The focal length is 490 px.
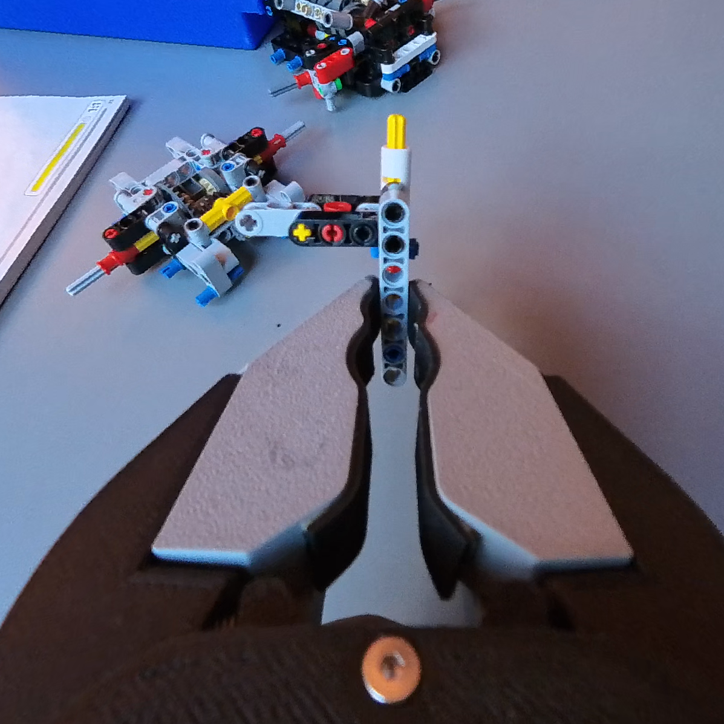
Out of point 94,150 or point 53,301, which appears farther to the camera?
point 94,150

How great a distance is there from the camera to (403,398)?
0.598 ft

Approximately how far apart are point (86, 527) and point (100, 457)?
0.440 feet

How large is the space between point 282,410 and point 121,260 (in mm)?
162

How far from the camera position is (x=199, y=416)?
0.09 metres

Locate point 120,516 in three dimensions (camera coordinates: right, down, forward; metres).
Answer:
(-0.034, 0.021, 0.073)

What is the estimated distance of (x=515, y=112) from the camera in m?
0.24

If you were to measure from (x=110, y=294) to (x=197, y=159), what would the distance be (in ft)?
0.25

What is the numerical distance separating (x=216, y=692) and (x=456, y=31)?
13.23 inches

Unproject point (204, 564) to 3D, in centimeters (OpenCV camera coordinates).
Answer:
(-2.0, 2.6, 6.7)

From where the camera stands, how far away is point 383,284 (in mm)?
124

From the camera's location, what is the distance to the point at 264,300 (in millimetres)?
213

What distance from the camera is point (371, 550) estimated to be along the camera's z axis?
161 millimetres

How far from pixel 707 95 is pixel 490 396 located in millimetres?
248

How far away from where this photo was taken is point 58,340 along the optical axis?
22.1 centimetres

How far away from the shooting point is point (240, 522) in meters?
0.07

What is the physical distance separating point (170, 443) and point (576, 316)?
15.7 cm

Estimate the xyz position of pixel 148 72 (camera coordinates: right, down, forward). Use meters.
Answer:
(-0.134, -0.185, 0.307)

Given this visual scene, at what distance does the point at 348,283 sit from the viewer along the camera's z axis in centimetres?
21.0
